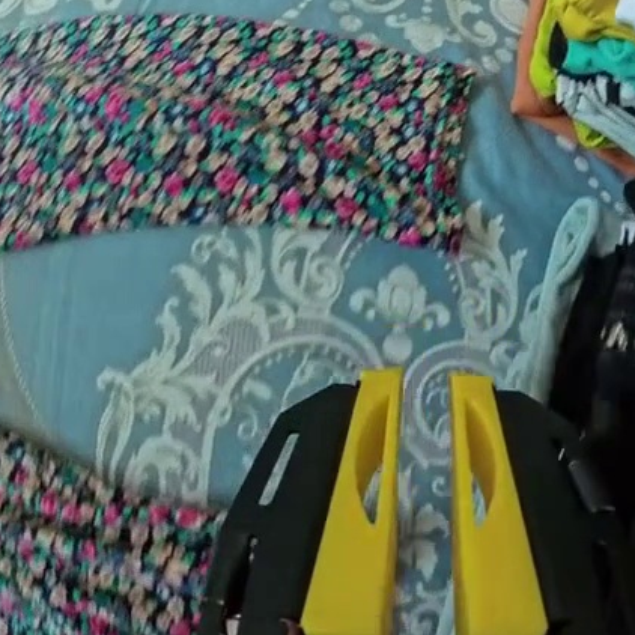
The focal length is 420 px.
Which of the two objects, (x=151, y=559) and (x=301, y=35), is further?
(x=301, y=35)

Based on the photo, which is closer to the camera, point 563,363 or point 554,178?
point 563,363

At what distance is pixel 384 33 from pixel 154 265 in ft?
0.73

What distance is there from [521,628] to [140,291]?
24.5 centimetres

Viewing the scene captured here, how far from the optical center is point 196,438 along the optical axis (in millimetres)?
232

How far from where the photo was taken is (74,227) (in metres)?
0.25

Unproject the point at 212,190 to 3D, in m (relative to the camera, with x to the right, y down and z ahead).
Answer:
(-0.063, -0.075, 0.250)

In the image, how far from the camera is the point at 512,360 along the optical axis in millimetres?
244

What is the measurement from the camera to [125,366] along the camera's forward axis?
0.24m

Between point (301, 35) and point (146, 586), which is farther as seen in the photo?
point (301, 35)

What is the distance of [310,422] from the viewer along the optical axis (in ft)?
0.31

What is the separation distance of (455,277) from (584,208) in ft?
0.29

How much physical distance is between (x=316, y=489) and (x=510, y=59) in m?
0.34

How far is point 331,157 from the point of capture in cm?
25.2

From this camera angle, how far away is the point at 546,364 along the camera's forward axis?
0.20 m

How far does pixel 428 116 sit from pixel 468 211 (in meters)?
0.07

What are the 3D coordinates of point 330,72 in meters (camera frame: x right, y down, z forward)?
(0.001, -0.165, 0.268)

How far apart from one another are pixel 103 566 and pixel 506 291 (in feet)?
0.98

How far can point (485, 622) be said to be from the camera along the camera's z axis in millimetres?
50

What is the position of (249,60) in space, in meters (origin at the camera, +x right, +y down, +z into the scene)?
(-0.053, -0.171, 0.265)

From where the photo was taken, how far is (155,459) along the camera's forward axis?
9.04 inches
